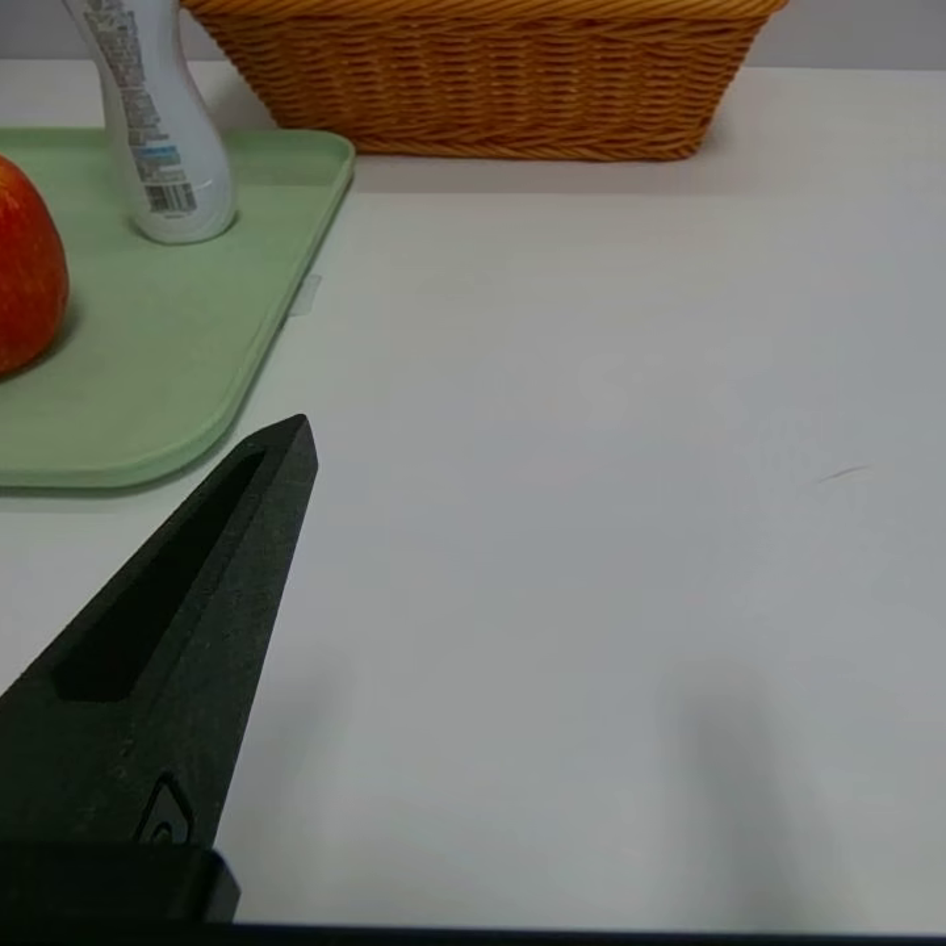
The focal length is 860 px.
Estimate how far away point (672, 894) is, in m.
0.173
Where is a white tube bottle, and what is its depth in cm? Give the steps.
Position in the image: (164, 139)
Edge pixels: (107, 128), (201, 99)
Size in the image = √((201 - 107)² + (128 - 99)²) = 98 px
Real size ≈ 3.9 cm
Depth = focal length × real size / size in the image = 860 × 3.9 / 98 = 34.2 cm
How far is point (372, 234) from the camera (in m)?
0.388
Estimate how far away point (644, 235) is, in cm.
38.8
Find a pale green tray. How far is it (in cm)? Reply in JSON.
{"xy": [122, 405], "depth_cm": 29.3}
